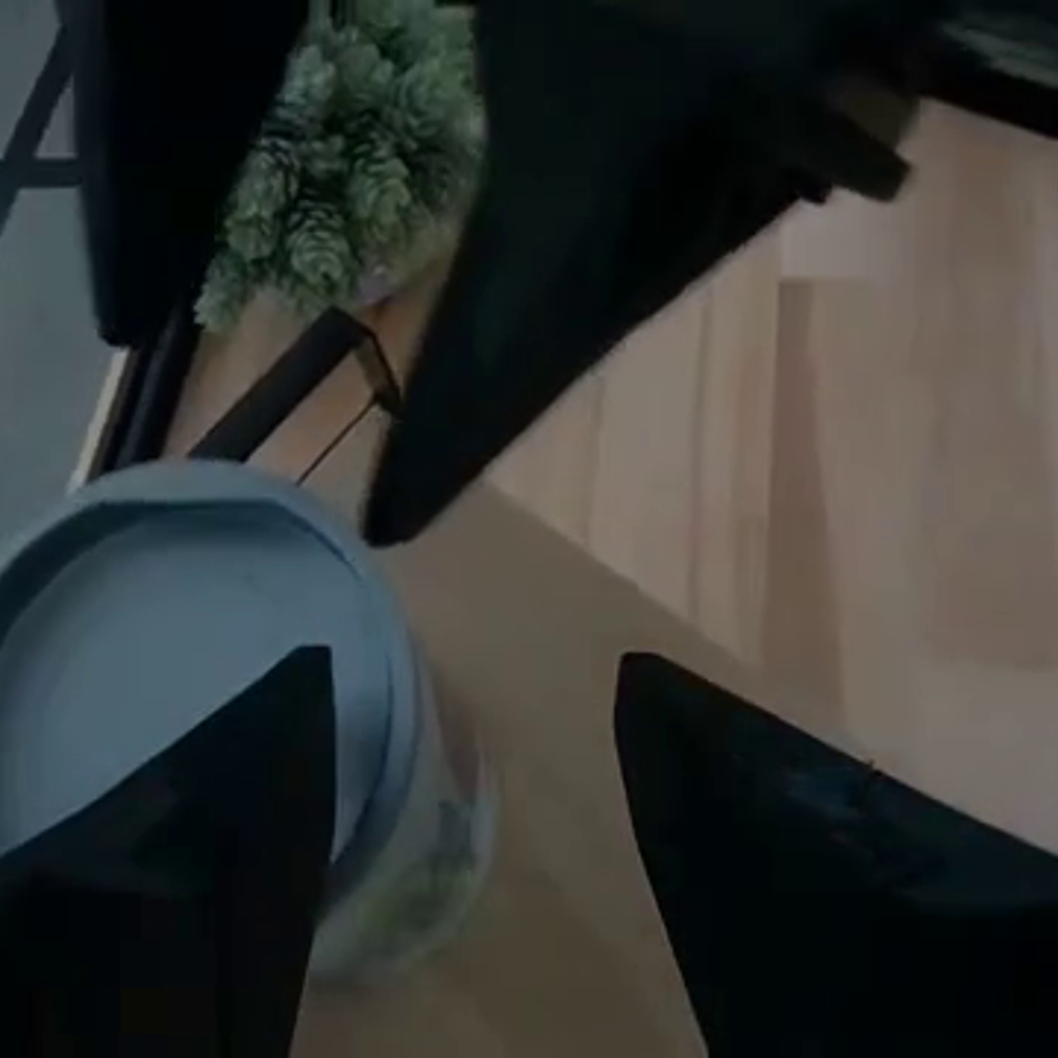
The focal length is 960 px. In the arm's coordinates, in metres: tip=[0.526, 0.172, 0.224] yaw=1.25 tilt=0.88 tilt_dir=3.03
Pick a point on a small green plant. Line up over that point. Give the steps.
Small green plant: at (342, 148)
Where the gripper would land: (570, 839)
Gap right in the picture ≈ -0.058 m
Gap up in the picture ≈ 0.232 m
Picture right, in the arm's axes = (cos(yaw), sin(yaw)) = (cos(1.25), sin(1.25)) = (0.315, 0.949)
Picture up, in the arm's axes = (-sin(yaw), cos(yaw)) = (-0.949, 0.315)
Move = gap right × picture right + gap up × picture up = -0.058 × (0.315, 0.949) + 0.232 × (-0.949, 0.315) = (-0.238, 0.018) m
New position = tip + move = (0.526, 0.172) + (-0.238, 0.018) = (0.288, 0.190) m
Length of the move = √((-0.238)² + 0.018²) = 0.239 m
Lined up before the move (within 0.02 m)? 0.239 ≥ 0.02, so no
